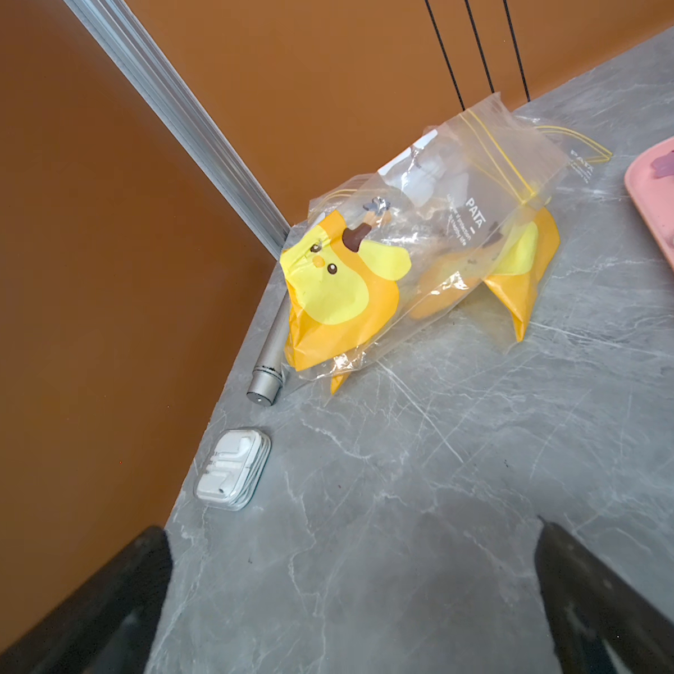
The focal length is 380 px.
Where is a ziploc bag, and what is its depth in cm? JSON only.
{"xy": [397, 244], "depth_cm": 27.2}
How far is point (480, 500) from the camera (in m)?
0.202
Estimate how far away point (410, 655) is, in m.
0.177
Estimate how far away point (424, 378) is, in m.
0.274
